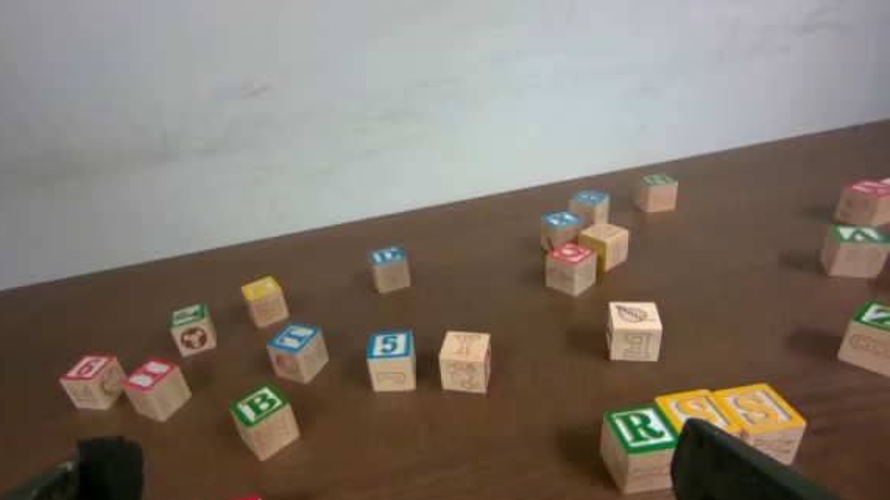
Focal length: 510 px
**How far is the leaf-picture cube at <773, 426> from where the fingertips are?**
About 25.1 centimetres straight-line.

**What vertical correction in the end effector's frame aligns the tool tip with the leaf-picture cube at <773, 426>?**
It's 10.4 centimetres down in the gripper's frame.

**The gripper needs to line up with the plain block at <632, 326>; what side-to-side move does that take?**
Looks like 15.8 centimetres to the right.

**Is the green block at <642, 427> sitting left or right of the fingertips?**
Right, no doubt.

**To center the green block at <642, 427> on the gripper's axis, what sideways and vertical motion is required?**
You'd move 13.2 centimetres to the right and 11.2 centimetres down.

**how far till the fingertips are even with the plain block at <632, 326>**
Roughly 21.5 centimetres ahead of the tips.

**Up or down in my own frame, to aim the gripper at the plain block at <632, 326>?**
In the tool frame, pointing straight at the plain block at <632, 326> requires the gripper to move down.

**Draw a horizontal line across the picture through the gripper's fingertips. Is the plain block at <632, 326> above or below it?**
In the picture, the plain block at <632, 326> is above the gripper's fingertips.

